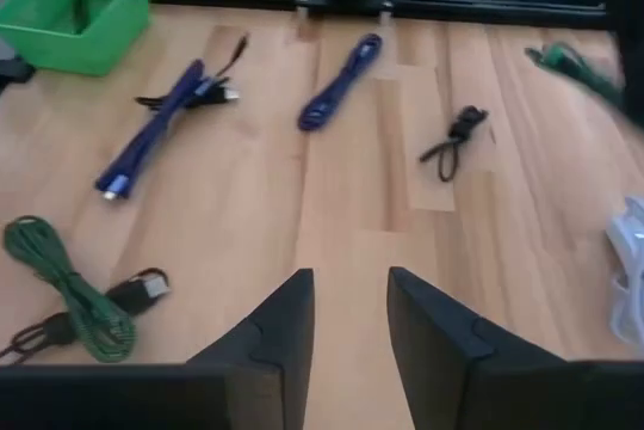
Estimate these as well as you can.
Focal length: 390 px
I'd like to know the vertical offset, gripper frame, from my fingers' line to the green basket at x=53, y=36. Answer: up 3.6 in
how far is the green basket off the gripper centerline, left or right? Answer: left 10.8 in
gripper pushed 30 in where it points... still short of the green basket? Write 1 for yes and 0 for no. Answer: 0
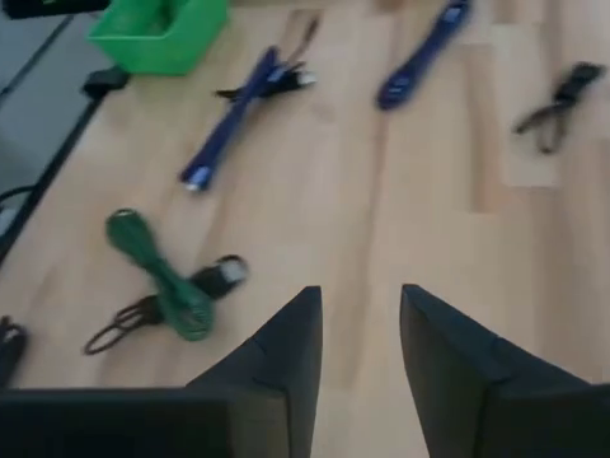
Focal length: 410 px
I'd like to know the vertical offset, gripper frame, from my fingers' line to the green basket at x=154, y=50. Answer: up 3.3 in
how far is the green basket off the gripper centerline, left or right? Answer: left 7.6 in
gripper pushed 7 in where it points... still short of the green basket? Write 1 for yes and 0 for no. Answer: 1
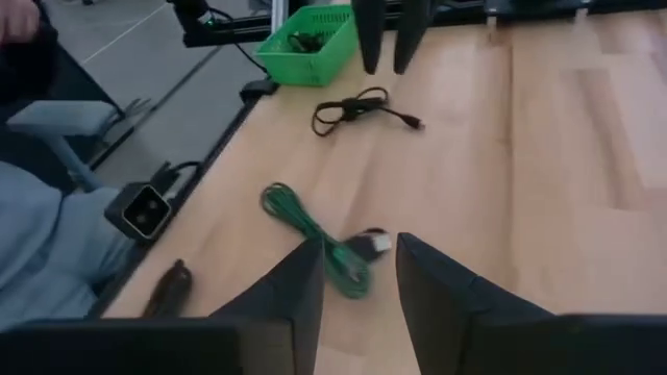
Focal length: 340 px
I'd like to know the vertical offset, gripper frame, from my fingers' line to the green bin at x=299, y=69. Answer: up 1.9 in
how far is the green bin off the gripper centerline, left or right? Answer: left 2.1 in
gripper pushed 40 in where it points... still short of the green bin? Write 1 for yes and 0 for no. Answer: 0
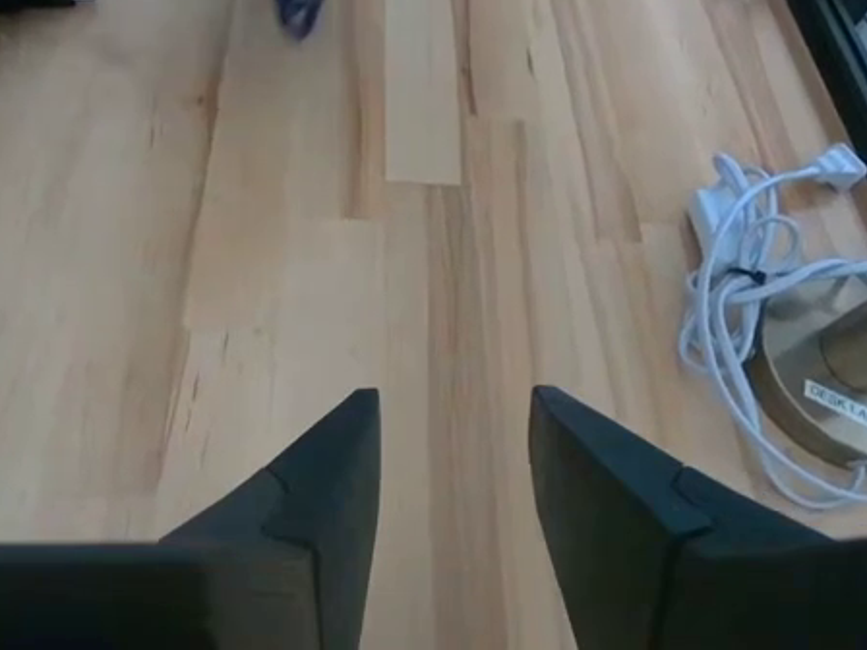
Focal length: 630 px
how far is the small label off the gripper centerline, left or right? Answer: right 7.1 in
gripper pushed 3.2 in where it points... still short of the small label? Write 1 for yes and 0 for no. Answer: 1
